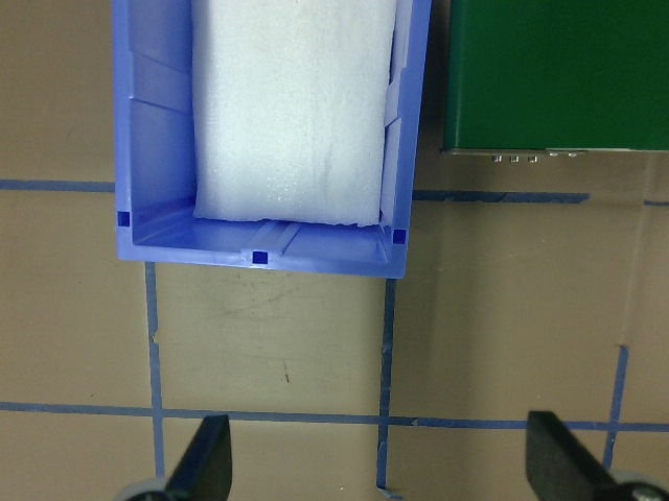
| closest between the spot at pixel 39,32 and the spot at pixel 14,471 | The spot at pixel 39,32 |
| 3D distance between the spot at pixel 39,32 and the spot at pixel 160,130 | 7.5 in |
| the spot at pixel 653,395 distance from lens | 19.7 in |
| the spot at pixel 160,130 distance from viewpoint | 14.4 in |
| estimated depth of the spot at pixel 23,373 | 20.0 in |
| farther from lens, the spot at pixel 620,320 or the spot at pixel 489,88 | The spot at pixel 620,320 |
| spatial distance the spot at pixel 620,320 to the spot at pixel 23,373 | 24.3 in |
